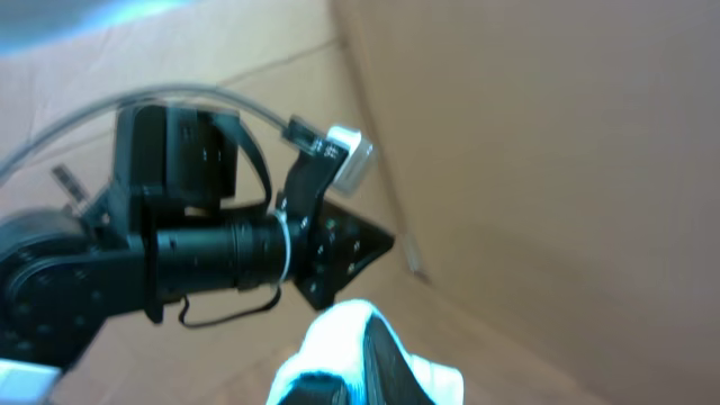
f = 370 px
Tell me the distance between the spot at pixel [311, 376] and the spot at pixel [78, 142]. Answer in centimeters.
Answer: 72.1
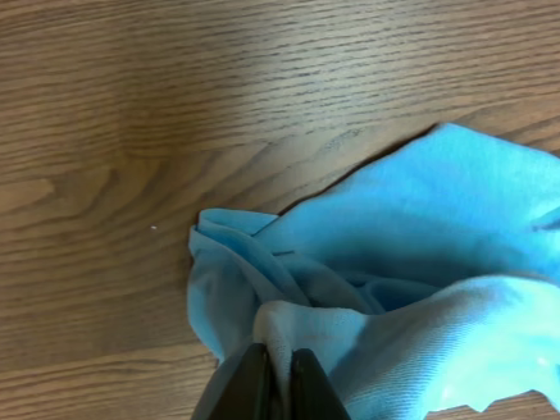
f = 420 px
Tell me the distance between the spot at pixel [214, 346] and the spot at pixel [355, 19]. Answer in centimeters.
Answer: 21.3
